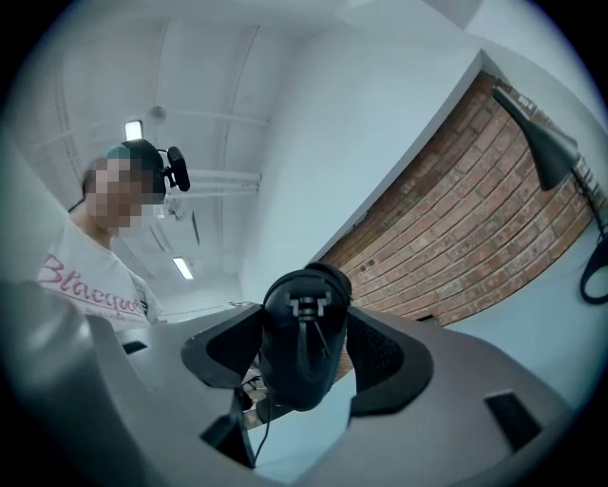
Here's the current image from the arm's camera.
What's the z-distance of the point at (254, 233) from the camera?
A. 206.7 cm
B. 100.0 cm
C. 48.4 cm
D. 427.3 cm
A
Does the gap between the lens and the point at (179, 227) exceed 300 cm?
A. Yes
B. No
B
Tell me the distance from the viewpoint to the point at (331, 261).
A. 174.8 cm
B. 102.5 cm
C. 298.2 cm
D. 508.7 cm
B
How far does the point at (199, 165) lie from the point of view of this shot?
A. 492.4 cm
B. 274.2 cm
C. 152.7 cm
C
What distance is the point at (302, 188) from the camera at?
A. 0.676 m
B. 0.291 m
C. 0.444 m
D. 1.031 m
D
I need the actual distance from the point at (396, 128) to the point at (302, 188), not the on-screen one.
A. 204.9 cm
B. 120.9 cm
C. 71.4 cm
C
